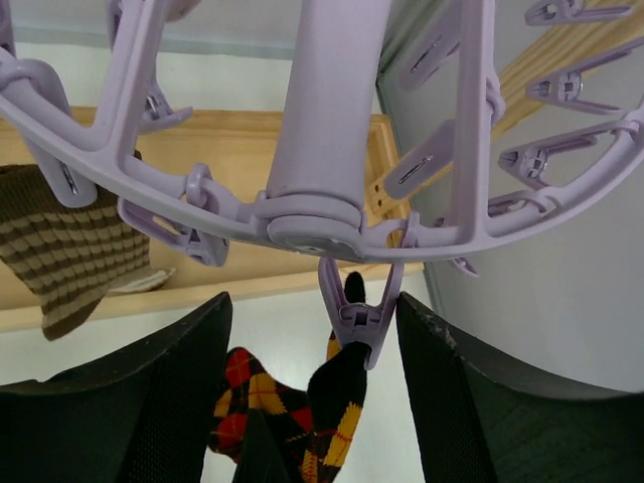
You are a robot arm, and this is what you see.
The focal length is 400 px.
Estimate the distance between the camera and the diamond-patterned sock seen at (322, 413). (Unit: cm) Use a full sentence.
The depth of the diamond-patterned sock seen at (322, 413) is 17.2 centimetres.

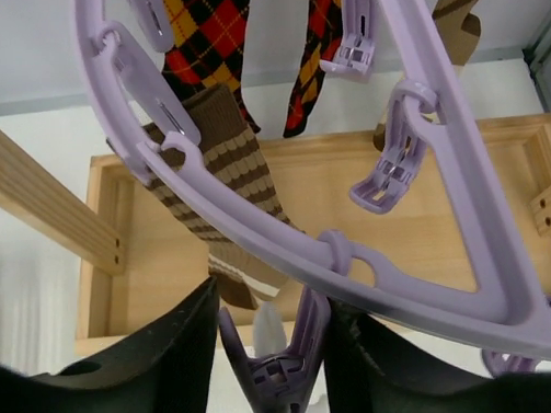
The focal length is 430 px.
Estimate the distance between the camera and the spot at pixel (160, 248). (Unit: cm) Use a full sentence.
The depth of the spot at pixel (160, 248) is 52.8 centimetres.

